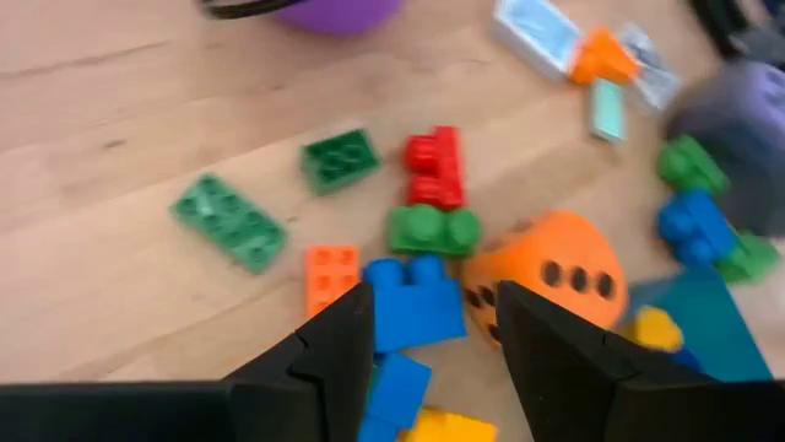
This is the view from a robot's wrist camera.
In the camera view, does sliding the orange die @ [553, 281] toward the blue brick @ [411, 311] mean moving it right or left?
Answer:
left
The orange die @ [553, 281] gets reached by a sideways scan starting at the image centre if the scan goes which way, right or left?
Answer:
right
